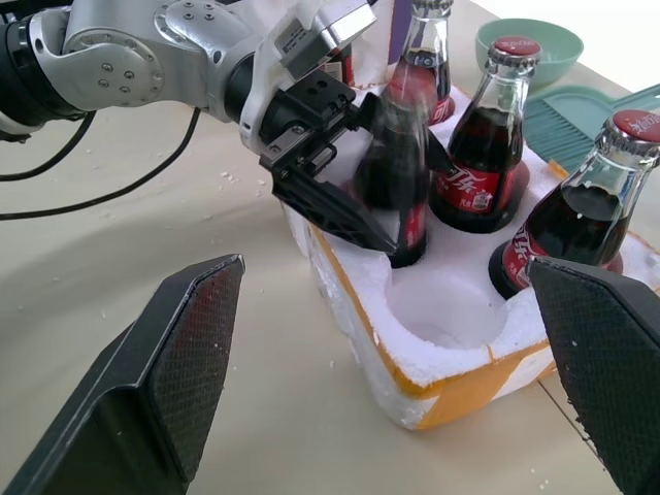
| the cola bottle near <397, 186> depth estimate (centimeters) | 23 |
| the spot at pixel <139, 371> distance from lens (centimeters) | 6 |
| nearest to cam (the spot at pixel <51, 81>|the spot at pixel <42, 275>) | spot at pixel <51, 81> |
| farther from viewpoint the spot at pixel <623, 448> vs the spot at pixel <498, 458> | spot at pixel <498, 458> |
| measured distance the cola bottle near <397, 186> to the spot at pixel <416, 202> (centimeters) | 2 |
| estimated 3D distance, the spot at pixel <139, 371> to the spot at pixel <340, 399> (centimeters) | 24 |
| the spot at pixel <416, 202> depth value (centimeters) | 25 |
